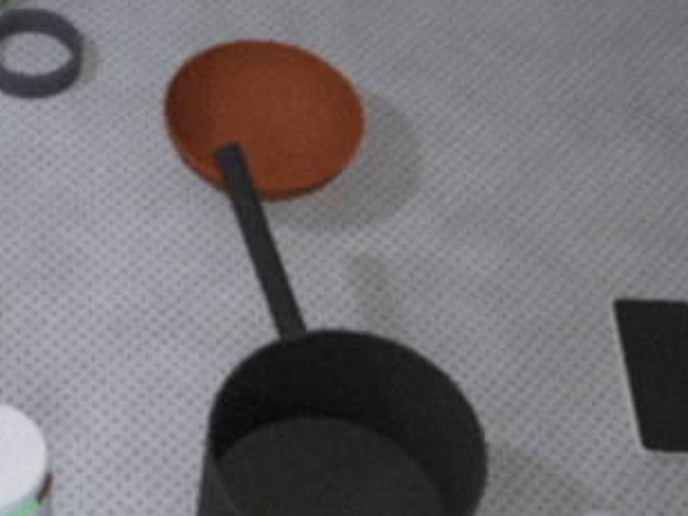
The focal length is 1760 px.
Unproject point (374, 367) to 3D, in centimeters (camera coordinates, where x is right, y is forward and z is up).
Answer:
(2.2, 132.4, -8.2)

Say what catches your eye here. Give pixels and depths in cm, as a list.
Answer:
- bowl (264, 112): 156.9 cm
- phone (666, 380): 145.2 cm

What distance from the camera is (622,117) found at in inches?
64.75

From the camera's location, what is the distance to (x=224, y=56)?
60.98 inches

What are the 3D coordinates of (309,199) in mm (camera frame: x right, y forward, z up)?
(-30, 1523, 50)

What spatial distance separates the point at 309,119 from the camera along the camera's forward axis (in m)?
1.563

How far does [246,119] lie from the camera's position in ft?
5.129

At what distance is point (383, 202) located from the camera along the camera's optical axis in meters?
1.535

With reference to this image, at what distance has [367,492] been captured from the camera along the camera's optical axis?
134.5cm

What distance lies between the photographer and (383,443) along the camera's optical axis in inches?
54.13

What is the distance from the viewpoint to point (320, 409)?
4.501 feet
